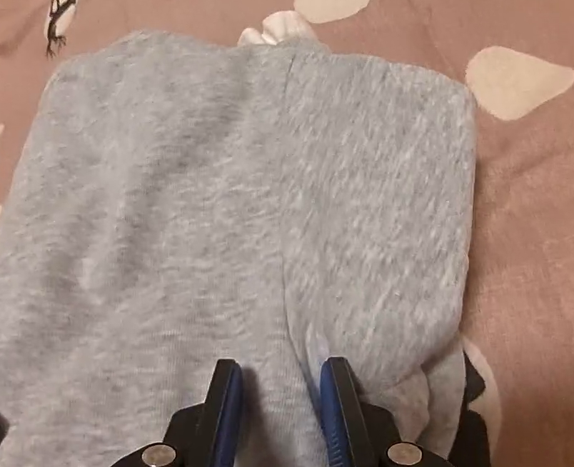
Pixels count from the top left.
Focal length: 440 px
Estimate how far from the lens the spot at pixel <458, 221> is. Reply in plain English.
Along the camera's viewing axis, the spot at pixel <458, 221> is 123 mm out.

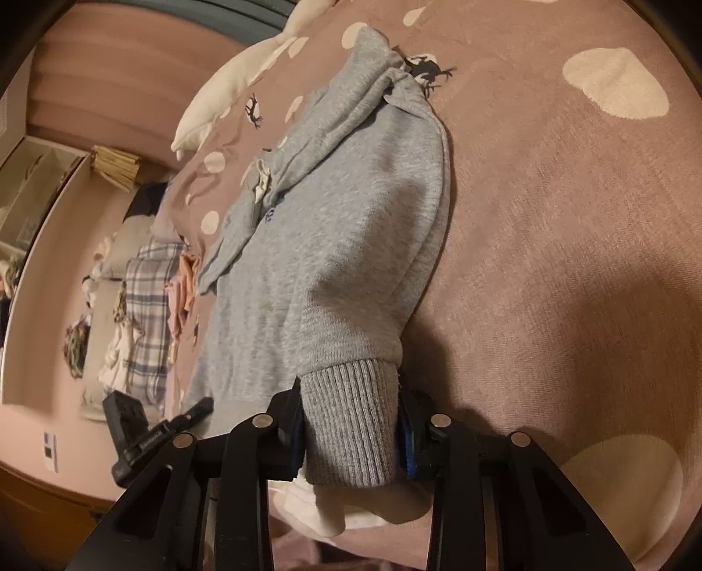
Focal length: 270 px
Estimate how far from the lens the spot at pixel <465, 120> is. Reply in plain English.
Along the camera's viewing axis, the spot at pixel <465, 120> is 117 mm out.

